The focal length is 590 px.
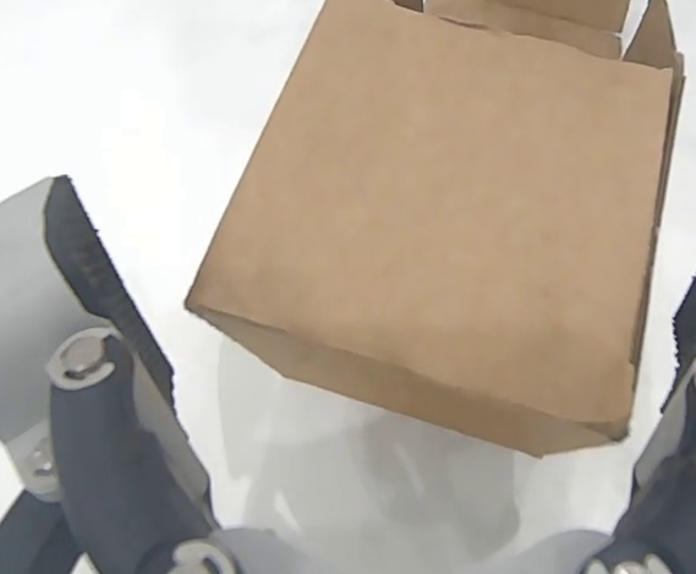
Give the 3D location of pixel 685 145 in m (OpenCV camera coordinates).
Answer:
(0.122, -0.050, 0.194)

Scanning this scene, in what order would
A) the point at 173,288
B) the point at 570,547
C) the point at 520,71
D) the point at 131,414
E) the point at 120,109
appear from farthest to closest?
the point at 120,109 → the point at 173,288 → the point at 520,71 → the point at 131,414 → the point at 570,547

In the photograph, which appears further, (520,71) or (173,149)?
(173,149)

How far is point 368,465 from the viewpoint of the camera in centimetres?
17.6

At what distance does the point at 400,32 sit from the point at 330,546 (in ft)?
0.444

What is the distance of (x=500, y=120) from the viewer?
0.108 meters

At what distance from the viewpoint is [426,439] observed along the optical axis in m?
0.177

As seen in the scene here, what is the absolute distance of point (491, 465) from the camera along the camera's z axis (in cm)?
17.2

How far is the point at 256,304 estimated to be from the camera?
0.106 metres

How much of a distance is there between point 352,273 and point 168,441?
0.124 ft

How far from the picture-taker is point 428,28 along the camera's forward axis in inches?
4.62

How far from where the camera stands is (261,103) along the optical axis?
0.713 feet

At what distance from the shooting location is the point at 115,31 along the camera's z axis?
0.235 m

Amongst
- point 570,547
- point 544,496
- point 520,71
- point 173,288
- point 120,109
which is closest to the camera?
point 570,547

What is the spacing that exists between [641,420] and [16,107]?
24.7 cm

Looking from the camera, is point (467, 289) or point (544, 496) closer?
point (467, 289)

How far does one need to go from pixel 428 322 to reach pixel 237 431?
0.334 feet

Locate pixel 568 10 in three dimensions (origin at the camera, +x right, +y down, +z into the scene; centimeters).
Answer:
(8.3, -10.4, 20.2)

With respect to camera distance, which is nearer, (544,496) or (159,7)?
(544,496)

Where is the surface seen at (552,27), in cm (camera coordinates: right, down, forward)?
(7.6, -9.7, 20.2)

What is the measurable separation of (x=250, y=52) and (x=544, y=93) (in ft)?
0.490

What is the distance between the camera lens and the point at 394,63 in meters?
0.115
